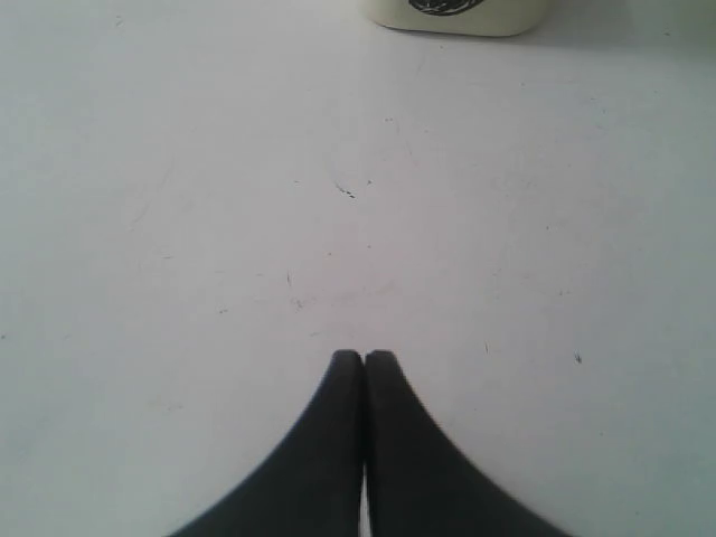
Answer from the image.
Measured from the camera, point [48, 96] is 0.370 meters away.
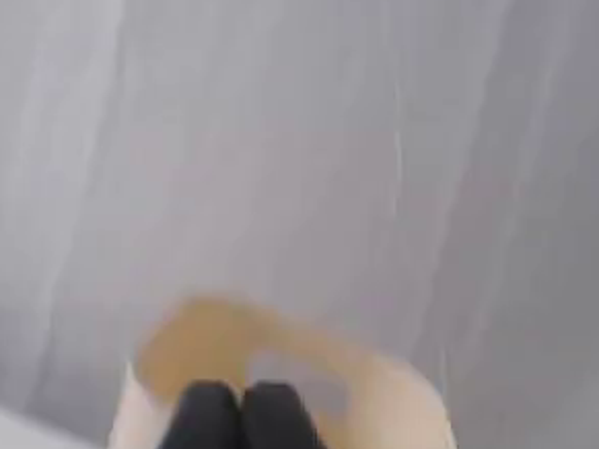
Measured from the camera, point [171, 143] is 0.779 meters away.
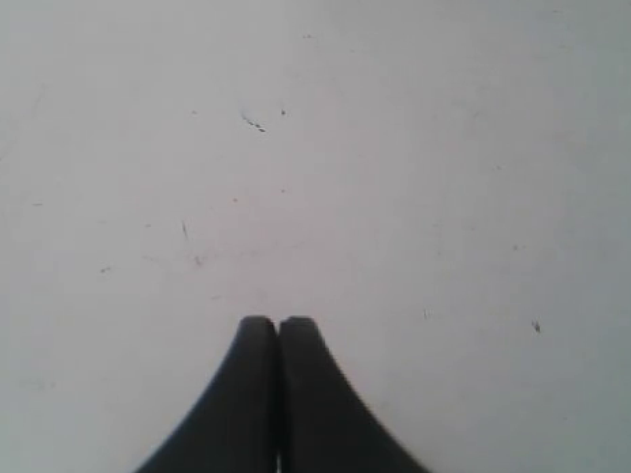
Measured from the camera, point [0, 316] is 0.237 meters away.
